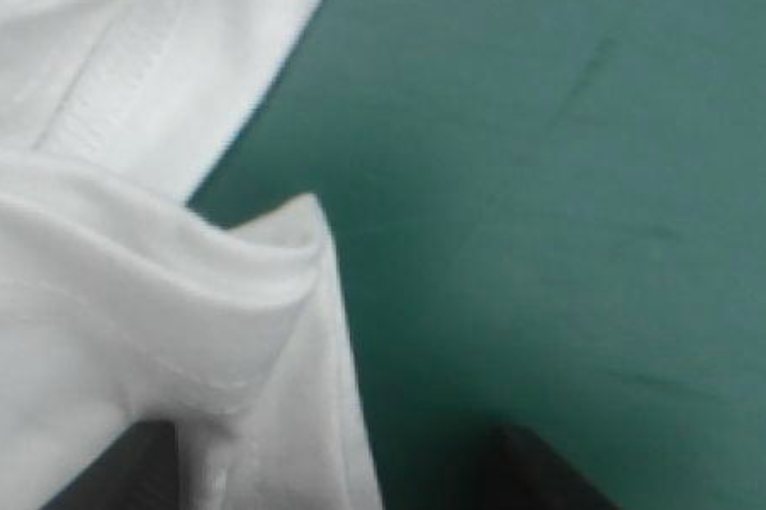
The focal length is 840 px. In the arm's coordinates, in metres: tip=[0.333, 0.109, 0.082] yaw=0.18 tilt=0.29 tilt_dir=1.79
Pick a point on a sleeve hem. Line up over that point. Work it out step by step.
Sleeve hem: pixel (289, 386)
Where the gripper would land: (330, 483)
Error right in the image ≈ -0.007 m
Error up in the image ≈ 0.014 m
Image right, in the arm's axes = (cos(yaw), sin(yaw)) = (cos(0.18), sin(0.18)) = (0.984, 0.179)
Image up, in the arm's axes = (-sin(yaw), cos(yaw)) = (-0.179, 0.984)
Move = error right · image right + error up · image up = -0.007 · (0.984, 0.179) + 0.014 · (-0.179, 0.984) = (-0.009, 0.013) m
Goal = tip + move = (0.333, 0.109) + (-0.009, 0.013) = (0.324, 0.122) m
Distance to move = √((-0.009)² + 0.013²) = 0.016 m
Lined up before moving (within 0.02 m)? 0.016 < 0.02, so yes
